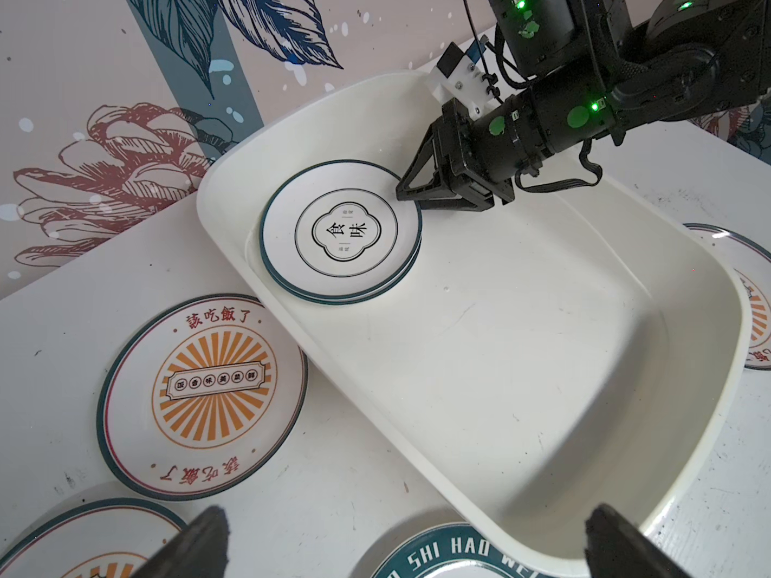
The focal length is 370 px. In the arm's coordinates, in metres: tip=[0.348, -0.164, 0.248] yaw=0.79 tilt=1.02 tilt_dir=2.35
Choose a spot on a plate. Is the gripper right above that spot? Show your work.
Plate: pixel (204, 389)
Going straight down, the gripper lands at: (395, 545)
Gap right in the image ≈ -0.180 m
Gap up in the image ≈ 0.119 m
Image right, in the arm's axes = (cos(yaw), sin(yaw)) = (cos(0.79), sin(0.79)) = (0.704, 0.710)
Image up, in the arm's axes = (-sin(yaw), cos(yaw)) = (-0.710, 0.704)
Move = gap right · image right + gap up · image up = -0.180 · (0.704, 0.710) + 0.119 · (-0.710, 0.704) = (-0.211, -0.044) m
Target = tip + move = (0.348, -0.164) + (-0.211, -0.044) = (0.137, -0.208) m
Distance to move = √((-0.211)² + (-0.044)²) = 0.216 m
Lined up (within 0.02 m)? 0.216 ≥ 0.02, so no
